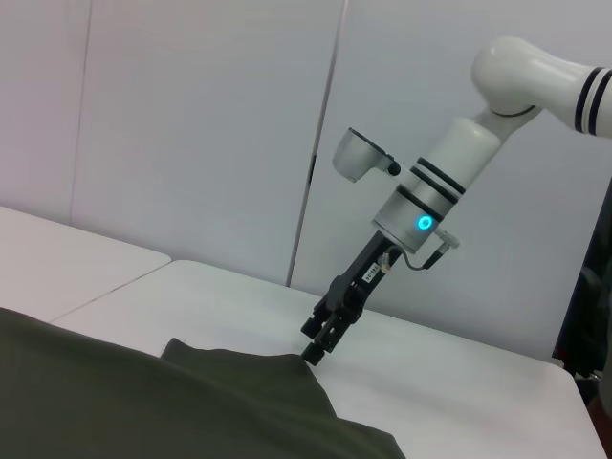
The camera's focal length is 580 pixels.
Operator: Ranking pixel column 50, row 339 and pixel column 563, row 213 by distance from the camera, which comes out farther?
Robot: Pixel column 563, row 213
Operator: Tell me which of pixel column 331, row 257 and pixel column 51, row 440 is more distant from the lens.
Robot: Pixel column 331, row 257
Operator: How much distance separates the camera from pixel column 222, row 230? Give it in centimeters.
Robot: 90.8 cm
Operator: Please compute the straight-line distance between pixel column 246, row 26 and pixel column 51, row 440. Give it in centimeters.
Robot: 60.5 cm
Operator: Judge whether pixel column 66, row 82 lies more than 200 cm away from the camera. Answer yes or no.
Robot: No
Operator: So how far is pixel column 50, row 339 from pixel column 331, row 257? Give it in centimeters.
Robot: 42.0 cm
Operator: Guess how far pixel column 246, row 26 is from the lens. Give it in centimeters.
Robot: 83.4 cm
